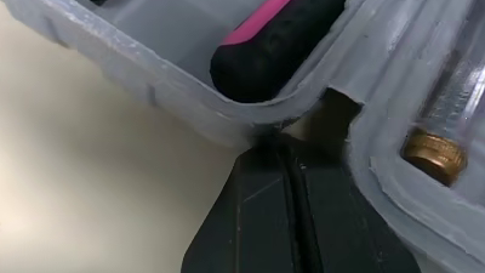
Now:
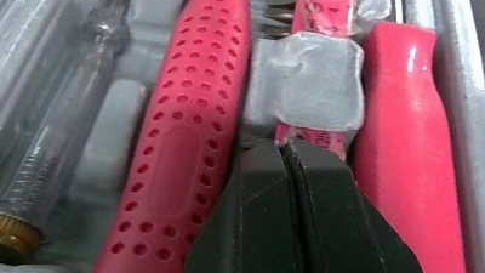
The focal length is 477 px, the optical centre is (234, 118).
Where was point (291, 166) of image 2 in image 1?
on the gripper
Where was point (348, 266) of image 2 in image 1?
on the gripper
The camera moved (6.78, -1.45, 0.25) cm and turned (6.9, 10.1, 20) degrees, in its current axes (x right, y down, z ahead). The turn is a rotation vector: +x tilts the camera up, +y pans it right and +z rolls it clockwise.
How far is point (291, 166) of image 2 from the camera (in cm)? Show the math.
Same point in image 1: it moves with the camera, so can't triangulate
Depth by eye ≈ 8.9 cm
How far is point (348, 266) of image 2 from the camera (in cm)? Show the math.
Same point in image 1: it moves with the camera, so can't triangulate
Depth by eye ≈ 6.0 cm
